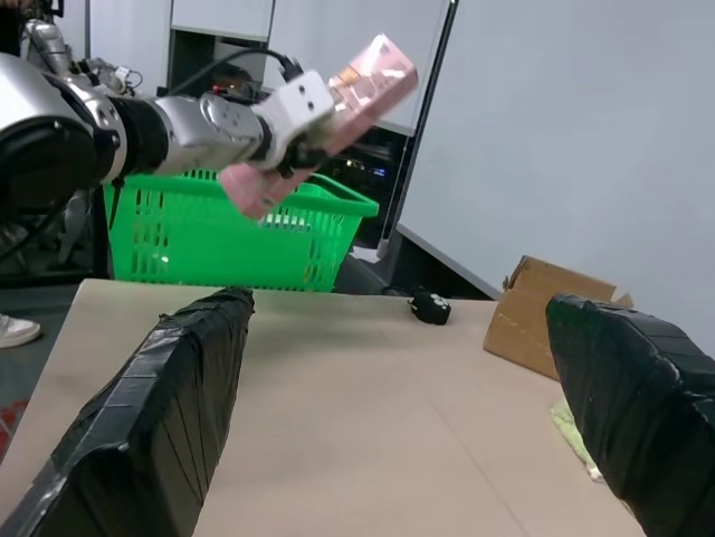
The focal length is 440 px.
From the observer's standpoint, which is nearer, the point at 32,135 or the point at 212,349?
the point at 212,349

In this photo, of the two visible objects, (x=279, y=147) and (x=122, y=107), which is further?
(x=279, y=147)

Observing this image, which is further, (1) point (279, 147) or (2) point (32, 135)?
(1) point (279, 147)

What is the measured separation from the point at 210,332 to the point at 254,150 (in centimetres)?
34.4

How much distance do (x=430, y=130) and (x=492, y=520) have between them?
3.295ft

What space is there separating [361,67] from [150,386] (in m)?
0.437

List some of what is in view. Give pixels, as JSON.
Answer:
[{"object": "green basket", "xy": [264, 236]}]

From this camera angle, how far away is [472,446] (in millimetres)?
422

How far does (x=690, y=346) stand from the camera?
0.068 metres

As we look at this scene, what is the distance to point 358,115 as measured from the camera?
432 mm

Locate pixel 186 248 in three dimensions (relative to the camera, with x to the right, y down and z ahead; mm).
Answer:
(-235, -33, 598)

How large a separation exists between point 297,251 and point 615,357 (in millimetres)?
596

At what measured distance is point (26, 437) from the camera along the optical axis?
327 mm

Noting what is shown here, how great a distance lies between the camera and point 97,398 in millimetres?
61

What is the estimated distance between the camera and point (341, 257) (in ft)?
2.231

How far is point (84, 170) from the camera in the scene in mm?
263

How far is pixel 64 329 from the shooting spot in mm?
462

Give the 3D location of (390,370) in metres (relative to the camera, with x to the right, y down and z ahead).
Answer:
(0.040, 0.115, 0.515)
